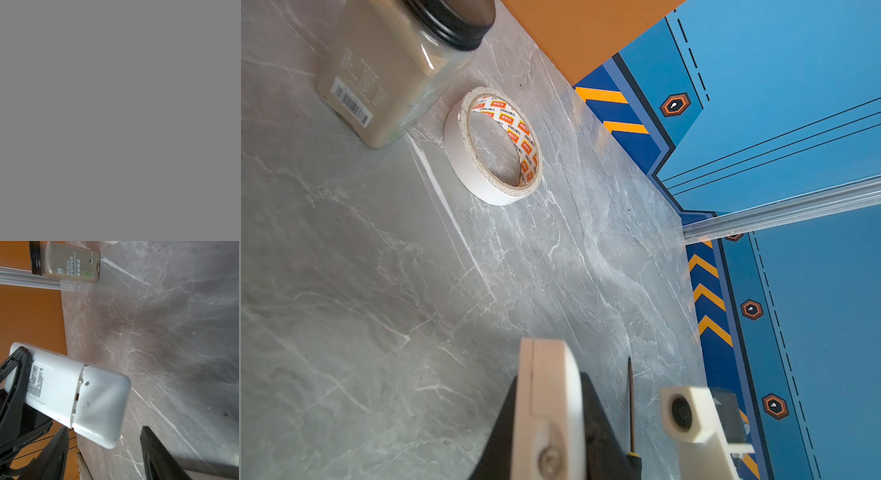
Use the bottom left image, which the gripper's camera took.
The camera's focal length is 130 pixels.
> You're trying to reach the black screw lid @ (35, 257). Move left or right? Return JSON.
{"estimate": "left"}
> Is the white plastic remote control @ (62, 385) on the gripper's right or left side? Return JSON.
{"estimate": "left"}
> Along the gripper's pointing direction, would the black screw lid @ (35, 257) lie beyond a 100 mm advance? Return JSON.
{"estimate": true}
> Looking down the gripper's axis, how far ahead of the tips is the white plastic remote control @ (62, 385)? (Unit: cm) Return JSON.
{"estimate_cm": 3.0}
